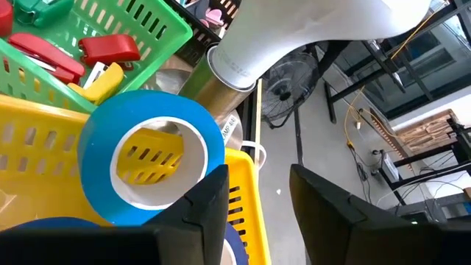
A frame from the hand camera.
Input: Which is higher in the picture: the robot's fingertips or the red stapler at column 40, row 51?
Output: the red stapler at column 40, row 51
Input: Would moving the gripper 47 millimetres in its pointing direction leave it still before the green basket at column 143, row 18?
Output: yes
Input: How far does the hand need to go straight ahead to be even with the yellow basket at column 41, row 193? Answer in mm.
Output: 6
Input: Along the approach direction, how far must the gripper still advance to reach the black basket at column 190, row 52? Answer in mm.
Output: 156
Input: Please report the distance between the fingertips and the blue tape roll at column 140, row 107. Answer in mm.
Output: 60
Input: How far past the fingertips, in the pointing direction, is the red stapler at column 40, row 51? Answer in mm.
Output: 53
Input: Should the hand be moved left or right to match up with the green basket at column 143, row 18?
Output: left
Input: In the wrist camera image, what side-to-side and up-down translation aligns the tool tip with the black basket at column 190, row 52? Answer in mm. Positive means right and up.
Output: [-62, 47]
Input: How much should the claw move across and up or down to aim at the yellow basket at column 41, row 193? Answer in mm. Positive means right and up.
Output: [-113, -16]
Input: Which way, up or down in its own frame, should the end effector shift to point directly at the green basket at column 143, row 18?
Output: up
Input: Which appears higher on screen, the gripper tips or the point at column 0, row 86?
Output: the point at column 0, row 86
